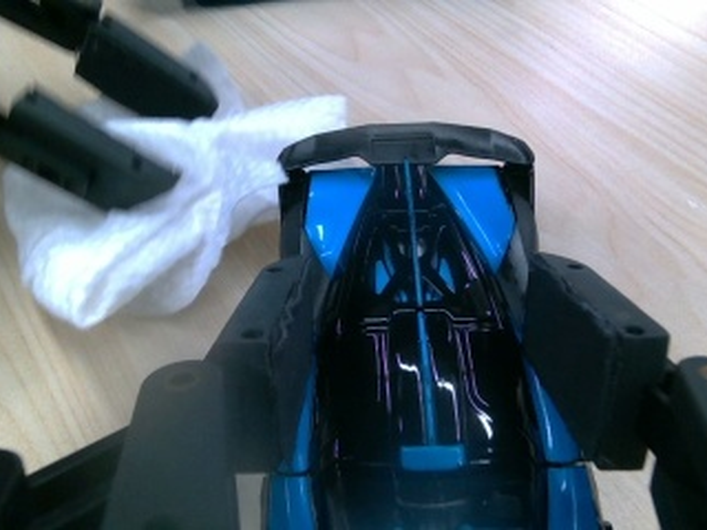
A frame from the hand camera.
Input: Which is closest to the camera between point (659, 341) and point (361, 215)?
Options: point (659, 341) | point (361, 215)
Output: point (659, 341)
Input: is point (537, 73) behind point (60, 330) depth-wise
Options: No | Yes
Output: Yes
Input: What's the depth to point (359, 182)?
Options: 123 millimeters | 235 millimeters
Output: 123 millimeters
Input: Depth estimate for point (648, 378), please.
Options: 29 millimeters | 63 millimeters | 6 millimeters | 13 millimeters
Output: 63 millimeters
Input: What's the depth of point (420, 343) in this frame?
Options: 195 millimeters | 94 millimeters
Output: 94 millimeters
